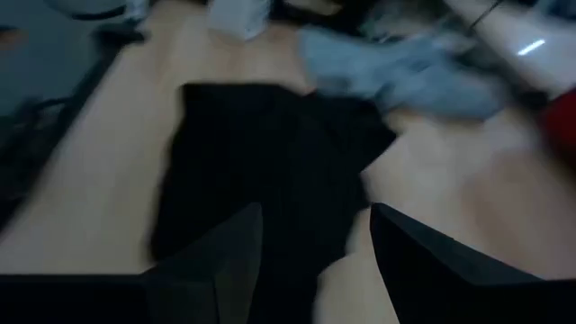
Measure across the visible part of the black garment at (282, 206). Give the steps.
Physical span ≈ 18.3 cm
Opposite edges: (163, 182), (352, 221)
Span in pixels = √((352 - 163)² + (221 - 182)²) = 193 px
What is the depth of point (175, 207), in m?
0.25
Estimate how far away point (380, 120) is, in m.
0.40
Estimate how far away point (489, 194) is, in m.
0.38
